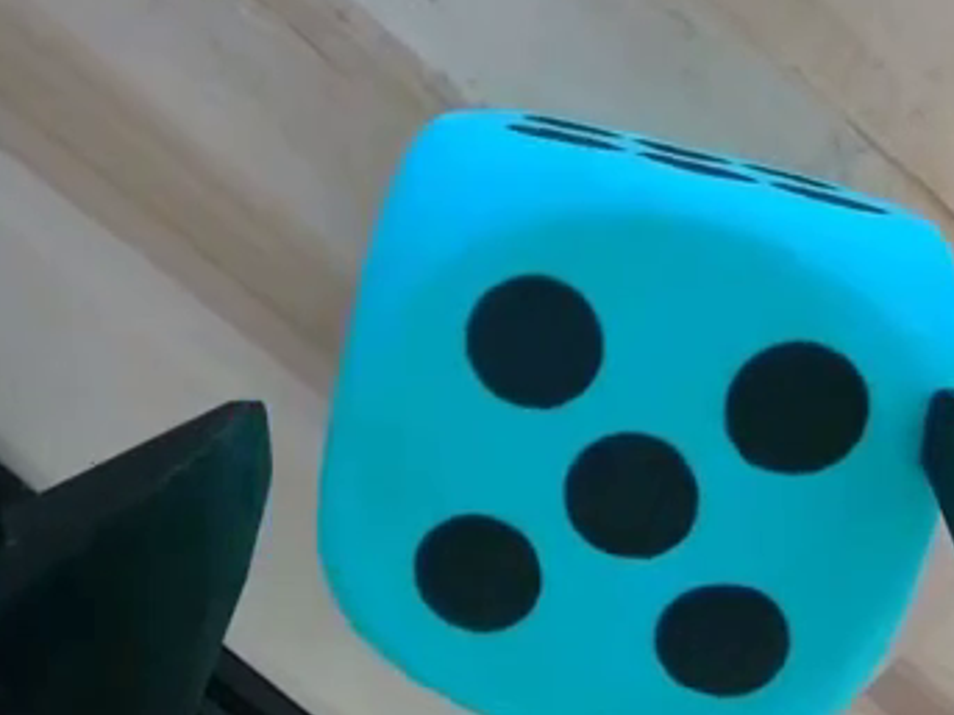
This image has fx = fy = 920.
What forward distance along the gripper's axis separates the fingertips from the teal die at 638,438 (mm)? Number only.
6

